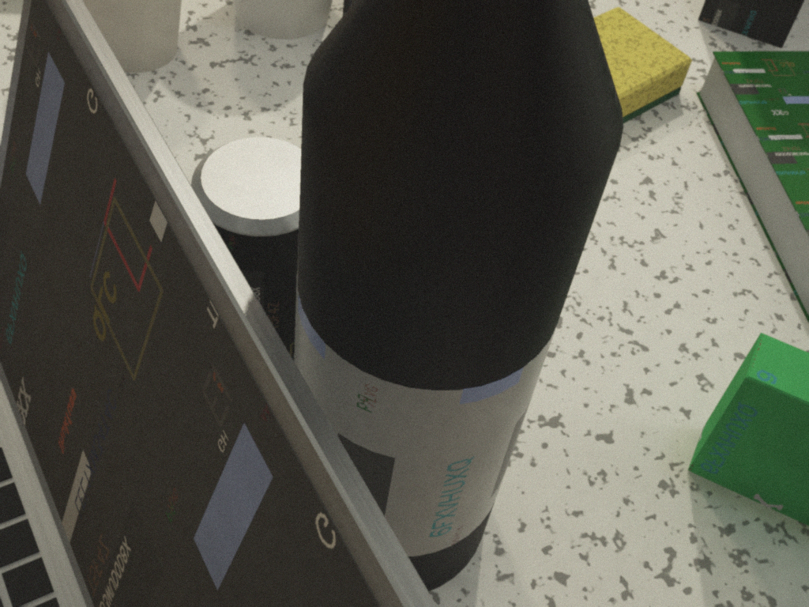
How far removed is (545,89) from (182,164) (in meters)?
0.374

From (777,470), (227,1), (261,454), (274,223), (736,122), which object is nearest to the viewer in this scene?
(261,454)

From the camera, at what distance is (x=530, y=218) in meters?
0.257

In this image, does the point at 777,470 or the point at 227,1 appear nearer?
the point at 777,470

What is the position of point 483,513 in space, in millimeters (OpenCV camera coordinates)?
(31, 83, 404)

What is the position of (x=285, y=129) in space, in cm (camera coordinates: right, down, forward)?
(-7.1, -10.4, 60.8)

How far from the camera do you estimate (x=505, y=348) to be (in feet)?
0.990

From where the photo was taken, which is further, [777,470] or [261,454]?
[777,470]

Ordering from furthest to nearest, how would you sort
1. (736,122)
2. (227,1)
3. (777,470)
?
(227,1)
(736,122)
(777,470)

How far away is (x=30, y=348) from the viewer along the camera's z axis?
42.3cm

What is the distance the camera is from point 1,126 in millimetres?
585

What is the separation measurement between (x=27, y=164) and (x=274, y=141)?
97 millimetres

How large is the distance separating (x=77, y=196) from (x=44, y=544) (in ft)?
0.495

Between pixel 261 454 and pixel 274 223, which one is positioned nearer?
pixel 261 454

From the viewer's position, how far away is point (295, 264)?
397mm

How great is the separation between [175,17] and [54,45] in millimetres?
263

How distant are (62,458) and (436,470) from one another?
15.8 cm

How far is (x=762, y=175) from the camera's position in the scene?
595 millimetres

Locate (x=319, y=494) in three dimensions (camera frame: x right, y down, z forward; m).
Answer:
(-0.021, 0.047, 0.252)

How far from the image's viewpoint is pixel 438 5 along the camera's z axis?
0.770 feet

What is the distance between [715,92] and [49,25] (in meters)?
0.431

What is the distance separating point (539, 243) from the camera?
0.876 ft

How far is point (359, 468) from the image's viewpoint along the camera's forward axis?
35.5 centimetres
